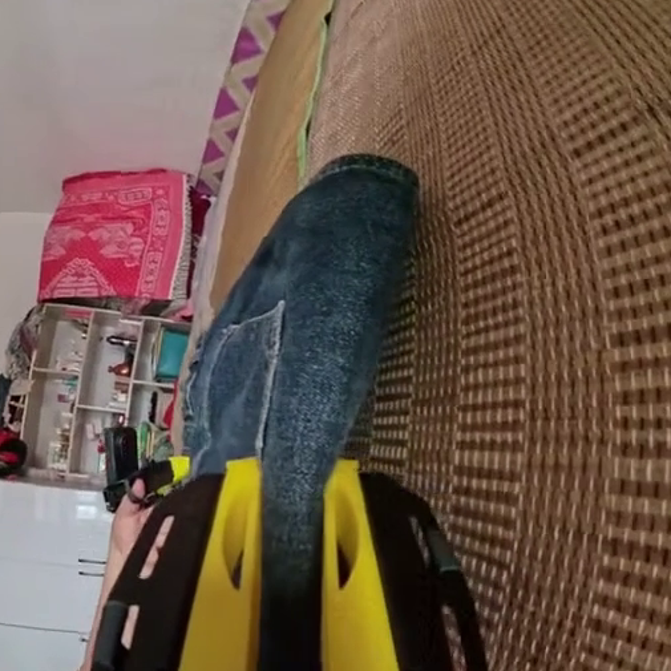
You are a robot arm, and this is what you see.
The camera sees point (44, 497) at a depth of one hundred sixty-one centimetres.
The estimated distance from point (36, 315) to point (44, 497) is one hundred twenty-four centimetres.
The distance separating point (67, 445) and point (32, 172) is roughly one hundred ninety-eight centimetres.
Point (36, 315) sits two hundred thirteen centimetres from the camera.
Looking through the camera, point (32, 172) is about two hundred nine centimetres away.
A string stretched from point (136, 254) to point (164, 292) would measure thirty-two centimetres.
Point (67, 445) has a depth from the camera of two hundred eighteen centimetres.
